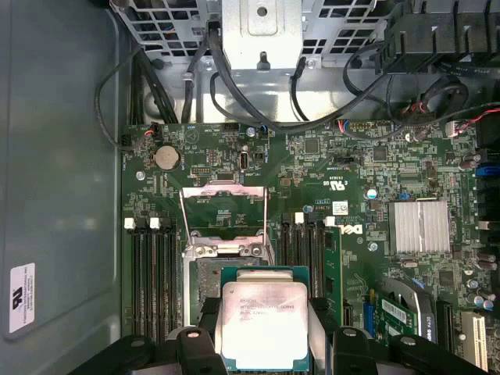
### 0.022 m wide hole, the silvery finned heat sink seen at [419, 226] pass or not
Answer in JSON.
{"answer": false}

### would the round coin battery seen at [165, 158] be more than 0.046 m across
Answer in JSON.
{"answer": false}

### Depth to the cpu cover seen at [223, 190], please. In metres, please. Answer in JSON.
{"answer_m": 0.262}

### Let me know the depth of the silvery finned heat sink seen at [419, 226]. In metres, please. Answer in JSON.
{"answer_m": 0.248}

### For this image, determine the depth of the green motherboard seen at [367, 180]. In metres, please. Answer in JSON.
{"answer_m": 0.262}

